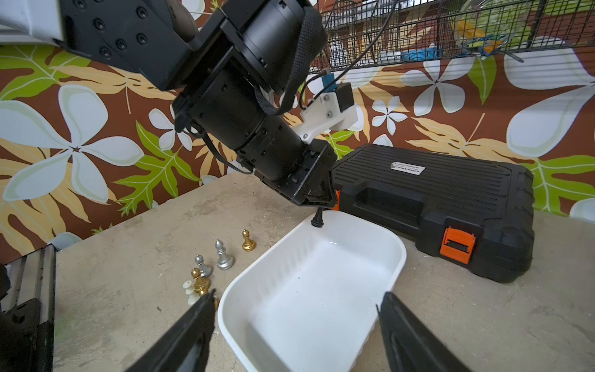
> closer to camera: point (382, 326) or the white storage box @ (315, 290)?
Point (382, 326).
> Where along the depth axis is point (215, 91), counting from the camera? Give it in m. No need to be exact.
About 0.16 m.
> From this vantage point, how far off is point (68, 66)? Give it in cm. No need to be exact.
About 46 cm.
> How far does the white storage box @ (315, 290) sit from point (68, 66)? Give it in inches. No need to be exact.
About 27 in.
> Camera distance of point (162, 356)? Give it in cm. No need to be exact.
About 6 cm.
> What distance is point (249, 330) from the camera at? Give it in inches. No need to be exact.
About 11 in.
